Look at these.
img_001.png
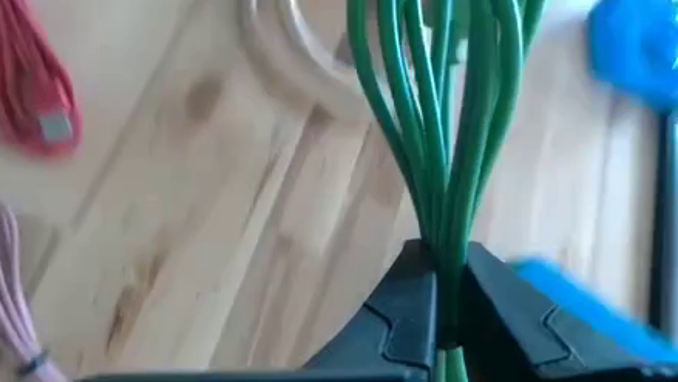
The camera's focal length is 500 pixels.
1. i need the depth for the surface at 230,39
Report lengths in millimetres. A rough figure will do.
Roughly 331 millimetres.
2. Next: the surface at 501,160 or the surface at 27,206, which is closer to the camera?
The surface at 27,206 is nearer.
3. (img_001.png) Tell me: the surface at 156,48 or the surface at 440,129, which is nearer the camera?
It's the surface at 440,129.
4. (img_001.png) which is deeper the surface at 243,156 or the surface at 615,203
The surface at 615,203 is the farther one.
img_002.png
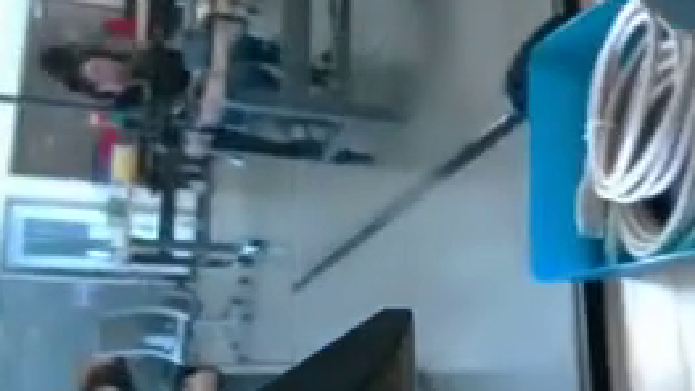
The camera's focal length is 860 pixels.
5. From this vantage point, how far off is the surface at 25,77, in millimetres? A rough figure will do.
4306 millimetres from the camera.
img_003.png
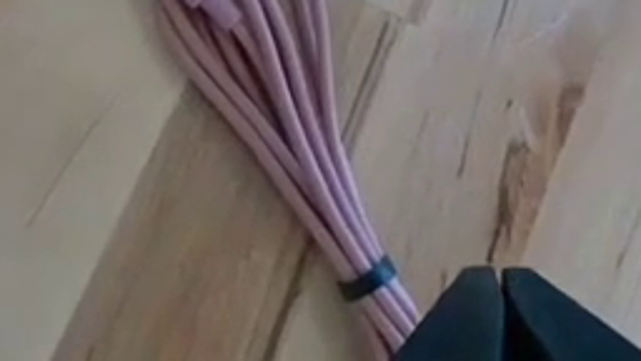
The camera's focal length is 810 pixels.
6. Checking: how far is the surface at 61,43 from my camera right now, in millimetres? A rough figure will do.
About 190 millimetres.
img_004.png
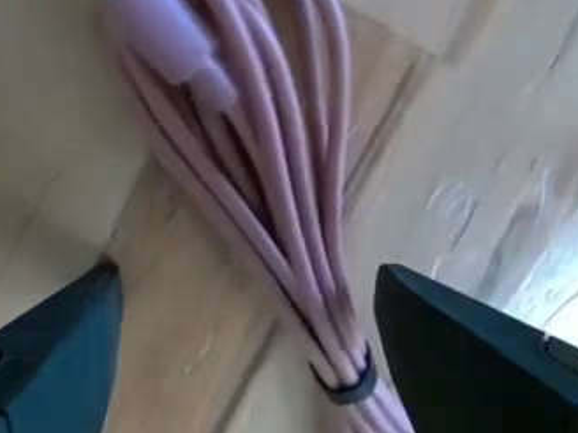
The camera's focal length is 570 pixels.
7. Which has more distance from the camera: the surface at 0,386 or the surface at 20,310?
The surface at 20,310, by depth.
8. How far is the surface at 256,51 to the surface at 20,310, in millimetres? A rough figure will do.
roughly 60 millimetres
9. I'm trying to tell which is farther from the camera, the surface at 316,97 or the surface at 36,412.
The surface at 316,97 is the farther one.
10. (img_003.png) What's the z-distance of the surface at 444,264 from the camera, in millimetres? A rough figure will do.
Looks like 191 millimetres.
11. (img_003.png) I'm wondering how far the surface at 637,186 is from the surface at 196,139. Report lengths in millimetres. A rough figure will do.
Around 109 millimetres, point to point.
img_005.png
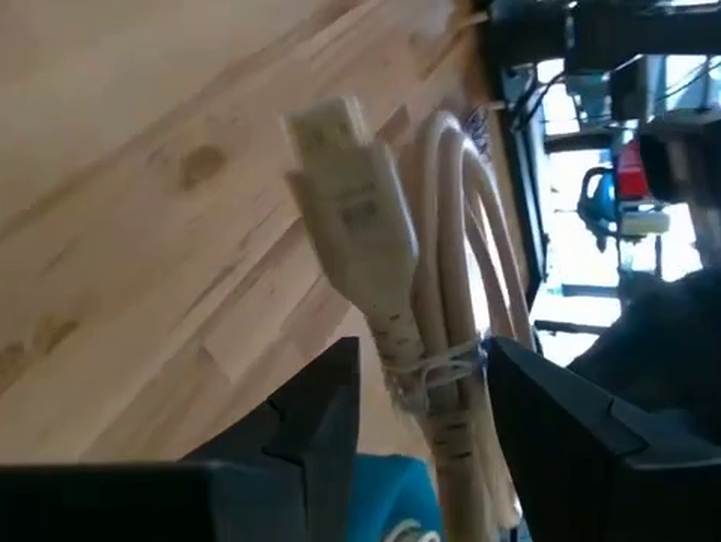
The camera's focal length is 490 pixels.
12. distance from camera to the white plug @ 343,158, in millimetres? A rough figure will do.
92 millimetres.
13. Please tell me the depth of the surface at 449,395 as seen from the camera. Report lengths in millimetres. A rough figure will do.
Roughly 106 millimetres from the viewpoint.
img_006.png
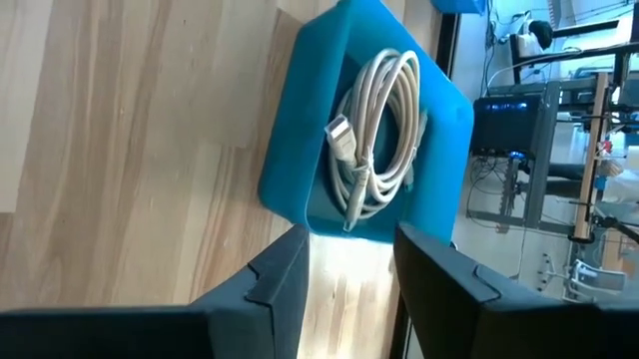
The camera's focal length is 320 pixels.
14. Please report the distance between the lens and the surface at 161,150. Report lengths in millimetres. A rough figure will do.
Close to 210 millimetres.
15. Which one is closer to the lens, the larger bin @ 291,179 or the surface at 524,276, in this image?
Looks like the larger bin @ 291,179.
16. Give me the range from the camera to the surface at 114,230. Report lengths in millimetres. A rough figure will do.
I'd estimate 196 millimetres.
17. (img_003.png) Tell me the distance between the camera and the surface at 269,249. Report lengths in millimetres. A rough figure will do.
Close to 188 millimetres.
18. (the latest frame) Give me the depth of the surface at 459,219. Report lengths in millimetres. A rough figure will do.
Maybe 2725 millimetres.
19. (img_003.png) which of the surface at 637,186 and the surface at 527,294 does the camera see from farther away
The surface at 637,186 is more distant.
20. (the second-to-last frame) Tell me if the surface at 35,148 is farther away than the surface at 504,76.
no
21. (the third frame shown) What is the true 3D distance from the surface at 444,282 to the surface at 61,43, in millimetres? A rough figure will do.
Best guess: 103 millimetres.
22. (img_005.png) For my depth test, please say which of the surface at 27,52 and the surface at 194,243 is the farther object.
The surface at 194,243 is further away.
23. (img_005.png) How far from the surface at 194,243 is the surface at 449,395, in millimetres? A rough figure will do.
Looks like 191 millimetres.
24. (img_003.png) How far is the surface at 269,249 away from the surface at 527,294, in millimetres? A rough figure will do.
Just about 102 millimetres.
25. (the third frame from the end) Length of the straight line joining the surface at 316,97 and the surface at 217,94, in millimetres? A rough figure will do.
approx 17 millimetres
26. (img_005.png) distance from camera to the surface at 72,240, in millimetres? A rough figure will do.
Estimated at 208 millimetres.
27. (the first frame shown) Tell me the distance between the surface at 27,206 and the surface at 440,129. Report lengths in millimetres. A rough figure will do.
Around 240 millimetres.
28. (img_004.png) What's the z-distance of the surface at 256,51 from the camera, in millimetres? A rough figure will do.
It's about 81 millimetres away.
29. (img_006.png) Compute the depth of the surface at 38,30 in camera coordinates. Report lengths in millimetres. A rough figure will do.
162 millimetres from the camera.
